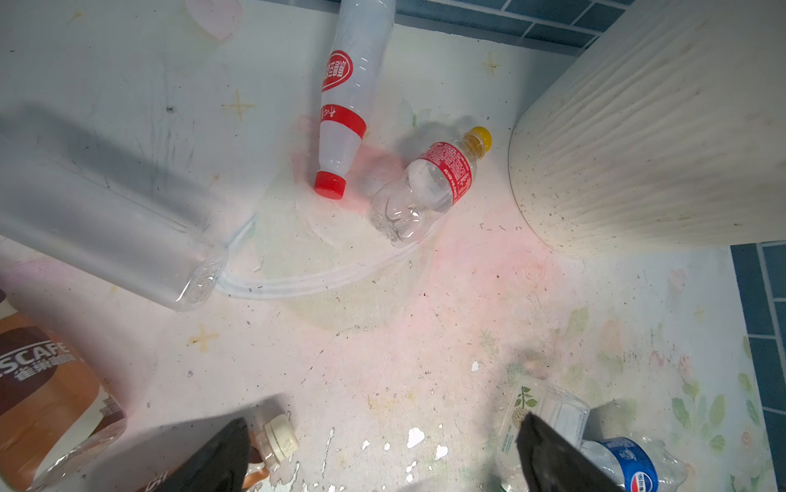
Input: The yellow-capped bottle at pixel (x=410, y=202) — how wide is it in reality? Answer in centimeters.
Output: ~5.7 cm.
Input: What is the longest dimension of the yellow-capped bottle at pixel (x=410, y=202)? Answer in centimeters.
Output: ~16.3 cm.
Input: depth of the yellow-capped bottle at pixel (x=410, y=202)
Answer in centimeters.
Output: ~28.2 cm.
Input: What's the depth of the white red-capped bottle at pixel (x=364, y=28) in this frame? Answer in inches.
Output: ~10.7 in.
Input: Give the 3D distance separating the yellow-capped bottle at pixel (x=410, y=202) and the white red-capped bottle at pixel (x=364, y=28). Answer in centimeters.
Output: ~16.6 cm.
